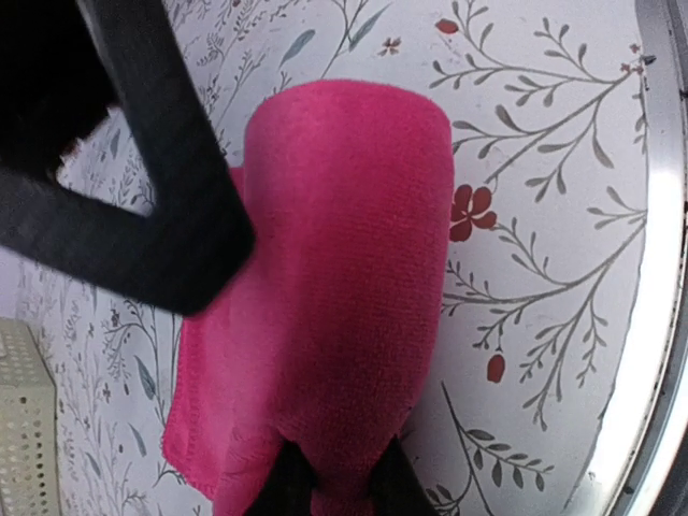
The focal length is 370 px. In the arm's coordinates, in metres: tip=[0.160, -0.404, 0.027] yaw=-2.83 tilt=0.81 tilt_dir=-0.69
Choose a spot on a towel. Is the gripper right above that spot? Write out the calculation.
Towel: at (309, 355)
Going straight down, the gripper lands at: (341, 438)
Gap right in the picture ≈ 0.008 m (measured in the arm's xy plane; from this camera angle, the point appears left of the landing spot)
Gap up in the picture ≈ 0.026 m
Picture right, in the arm's axes = (cos(yaw), sin(yaw)) = (cos(-2.83), sin(-2.83)) = (-0.952, -0.307)
Picture up, in the arm's axes = (-sin(yaw), cos(yaw)) = (0.307, -0.952)
Move = gap right × picture right + gap up × picture up = 0.008 × (-0.952, -0.307) + 0.026 × (0.307, -0.952) = (0.000, -0.027) m
New position = tip + move = (0.160, -0.404) + (0.000, -0.027) = (0.160, -0.431) m
Length of the move = √(0.000² + (-0.027)²) = 0.027 m
Lined up (within 0.02 m)? 0.027 ≥ 0.02, so no
